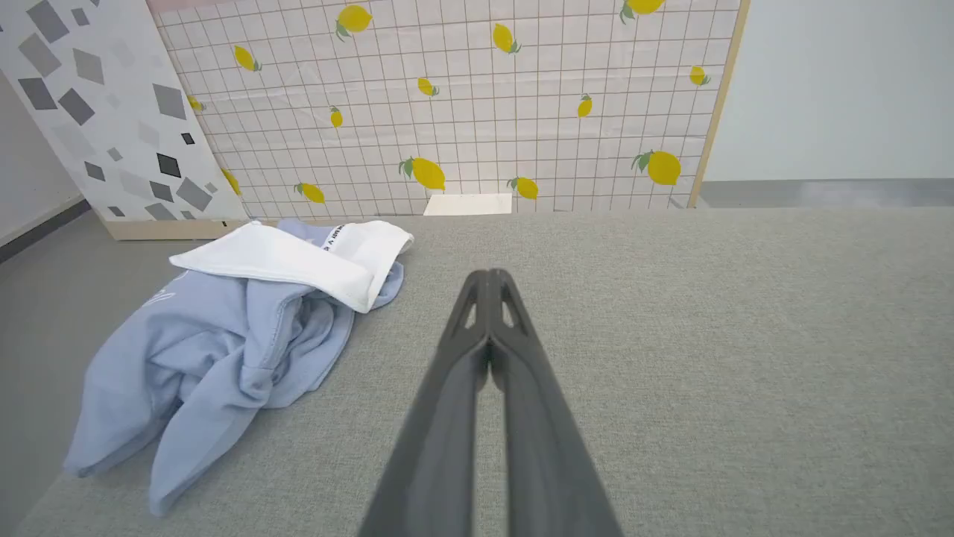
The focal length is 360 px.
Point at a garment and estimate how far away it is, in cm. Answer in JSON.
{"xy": [229, 344], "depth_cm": 21.8}
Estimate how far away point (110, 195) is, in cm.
107.4
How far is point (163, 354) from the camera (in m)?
0.210
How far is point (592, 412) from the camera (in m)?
0.223
